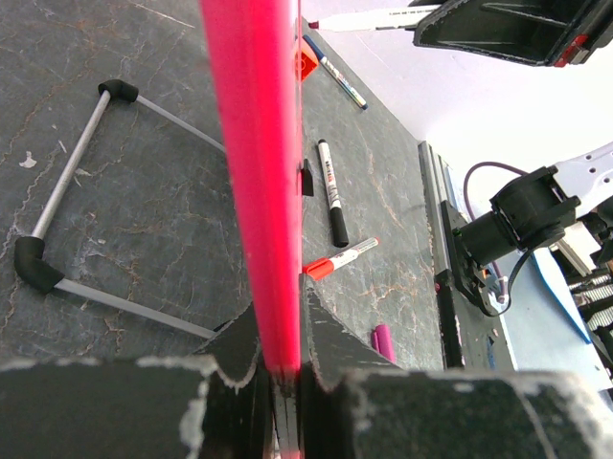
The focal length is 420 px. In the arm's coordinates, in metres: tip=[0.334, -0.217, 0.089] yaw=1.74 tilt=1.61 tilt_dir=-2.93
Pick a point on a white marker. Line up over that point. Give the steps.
White marker: at (392, 18)
Going straight down, the gripper lands at: (174, 365)
Offset right in the image ~ 0.019 m
Offset up in the image ~ 0.144 m
Image right, in the arm's axes = (cos(yaw), sin(yaw)) = (cos(1.74), sin(1.74)) = (-0.168, 0.986)
Image up, in the arm's axes = (-sin(yaw), cos(yaw)) = (-0.986, -0.168)
Move = offset right * image right + offset up * image up = 0.019 * (-0.168, 0.986) + 0.144 * (-0.986, -0.168) = (-0.145, -0.005) m
Target = tip + move = (0.334, -0.217) + (-0.145, -0.005) = (0.189, -0.222) m
Distance to move = sqrt((-0.145)**2 + (-0.005)**2) = 0.145 m
Lined up to begin with (within 0.02 m)? 0.145 >= 0.02, so no
